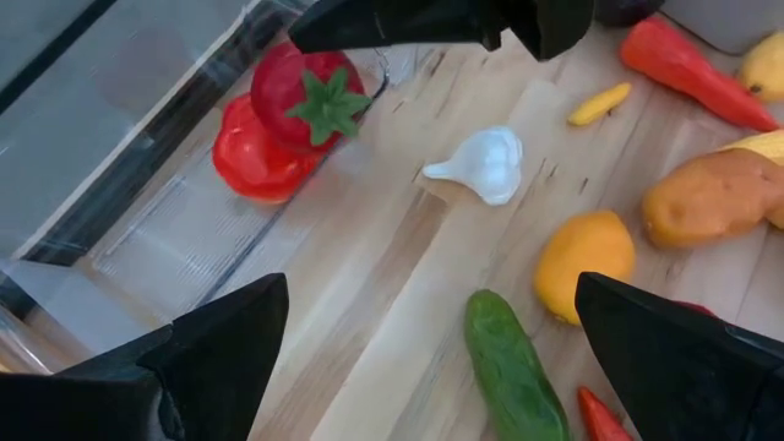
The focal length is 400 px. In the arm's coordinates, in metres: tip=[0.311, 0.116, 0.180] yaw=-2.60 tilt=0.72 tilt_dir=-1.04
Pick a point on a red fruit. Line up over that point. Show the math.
Red fruit: at (309, 98)
Spot straight below the gripper: (408, 346)
Error right in the image ≈ -0.057 m
Error up in the image ≈ 0.121 m
Image right, in the arm's axes = (cos(yaw), sin(yaw)) = (cos(-2.60), sin(-2.60)) = (-0.857, -0.516)
Image up, in the arm's axes = (-sin(yaw), cos(yaw)) = (0.516, -0.857)
Move = error right * image right + error up * image up = -0.057 * (-0.857, -0.516) + 0.121 * (0.516, -0.857) = (0.111, -0.074) m
Target = tip + move = (0.311, 0.116) + (0.111, -0.074) = (0.422, 0.042) m
Length of the move = sqrt(0.111^2 + (-0.074)^2) = 0.133 m
Already lined up (within 0.02 m)? 0.133 >= 0.02, so no
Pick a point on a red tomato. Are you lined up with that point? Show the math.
Red tomato: at (278, 93)
Spot straight below the gripper: (408, 346)
Error right in the image ≈ -0.075 m
Error up in the image ≈ 0.124 m
Image right, in the arm's axes = (cos(yaw), sin(yaw)) = (cos(-2.60), sin(-2.60)) = (-0.857, -0.516)
Image up, in the arm's axes = (-sin(yaw), cos(yaw)) = (0.516, -0.857)
Move = error right * image right + error up * image up = -0.075 * (-0.857, -0.516) + 0.124 * (0.516, -0.857) = (0.128, -0.068) m
Target = tip + move = (0.311, 0.116) + (0.128, -0.068) = (0.439, 0.048) m
Length of the move = sqrt(0.128^2 + (-0.068)^2) = 0.145 m
Lined up (within 0.02 m)? 0.145 >= 0.02, so no
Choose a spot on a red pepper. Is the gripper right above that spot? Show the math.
Red pepper: at (265, 170)
Spot straight below the gripper: (408, 346)
Error right in the image ≈ -0.097 m
Error up in the image ≈ 0.107 m
Image right, in the arm's axes = (cos(yaw), sin(yaw)) = (cos(-2.60), sin(-2.60)) = (-0.857, -0.516)
Image up, in the arm's axes = (-sin(yaw), cos(yaw)) = (0.516, -0.857)
Move = error right * image right + error up * image up = -0.097 * (-0.857, -0.516) + 0.107 * (0.516, -0.857) = (0.138, -0.042) m
Target = tip + move = (0.311, 0.116) + (0.138, -0.042) = (0.449, 0.074) m
Length of the move = sqrt(0.138^2 + (-0.042)^2) = 0.144 m
Lined up (within 0.02 m)? 0.144 >= 0.02, so no
